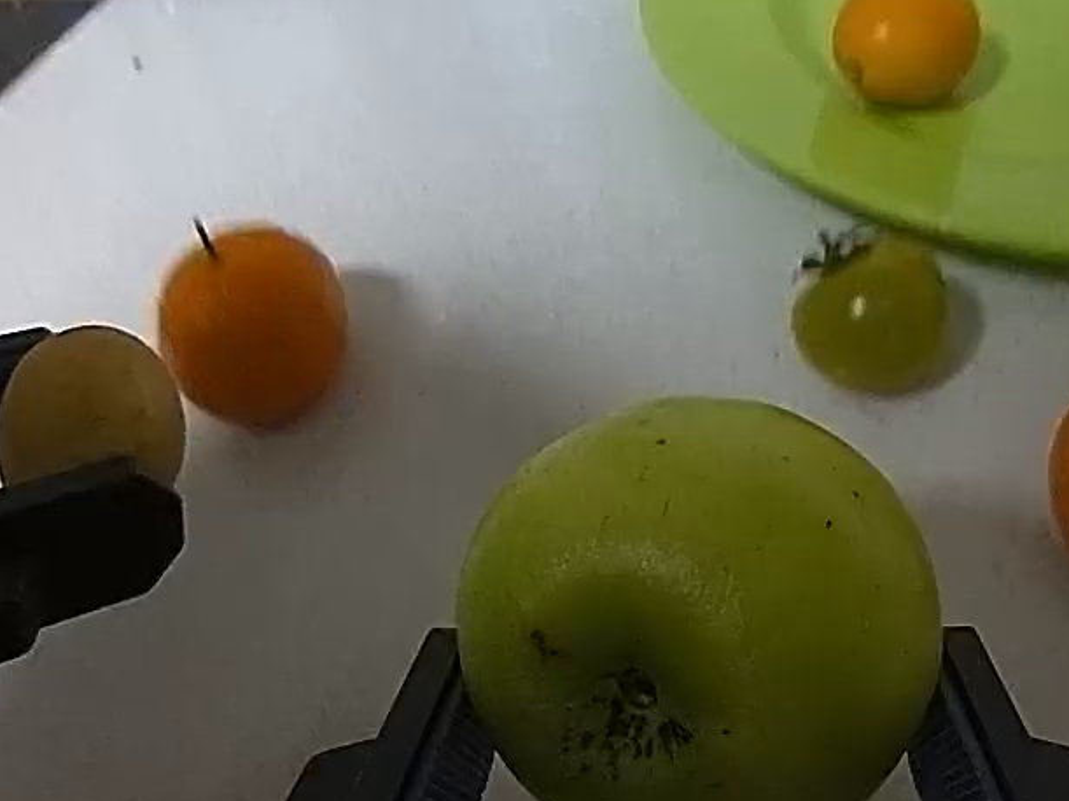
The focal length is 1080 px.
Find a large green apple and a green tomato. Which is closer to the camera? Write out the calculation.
Large green apple: at (698, 599), depth ≈ 9.1 cm
Green tomato: at (873, 291), depth ≈ 18.9 cm
Comparison: 9.1 < 18.9
Answer: large green apple
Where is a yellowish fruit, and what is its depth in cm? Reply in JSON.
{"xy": [86, 394], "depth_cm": 11.6}
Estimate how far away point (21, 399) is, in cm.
11.5
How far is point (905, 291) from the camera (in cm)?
18.9
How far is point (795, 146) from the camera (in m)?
0.228
